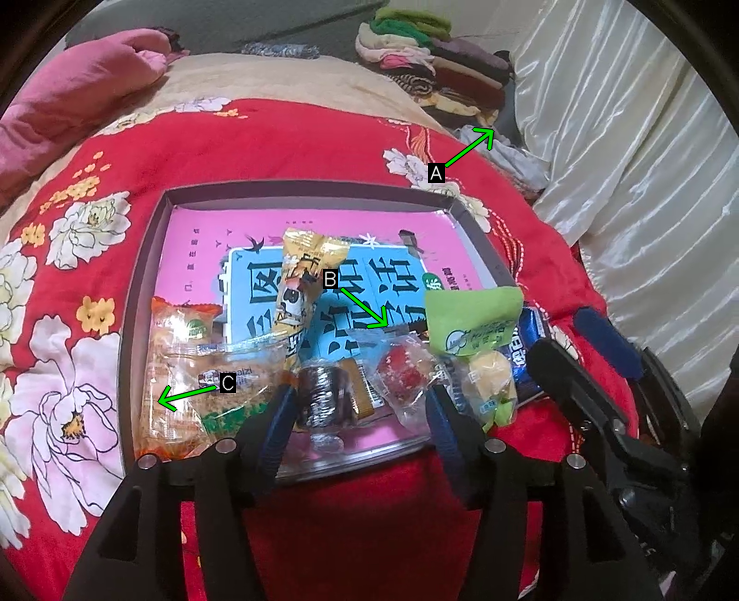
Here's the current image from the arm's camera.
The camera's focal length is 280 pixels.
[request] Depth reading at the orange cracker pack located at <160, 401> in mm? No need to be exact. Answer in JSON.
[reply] {"value_mm": 115}
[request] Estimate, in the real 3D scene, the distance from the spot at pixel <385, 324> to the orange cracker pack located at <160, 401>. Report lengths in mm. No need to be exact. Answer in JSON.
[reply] {"value_mm": 157}
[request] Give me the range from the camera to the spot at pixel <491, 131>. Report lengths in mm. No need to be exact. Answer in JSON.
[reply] {"value_mm": 1240}
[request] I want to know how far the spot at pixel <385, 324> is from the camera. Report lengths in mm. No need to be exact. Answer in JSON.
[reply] {"value_mm": 208}
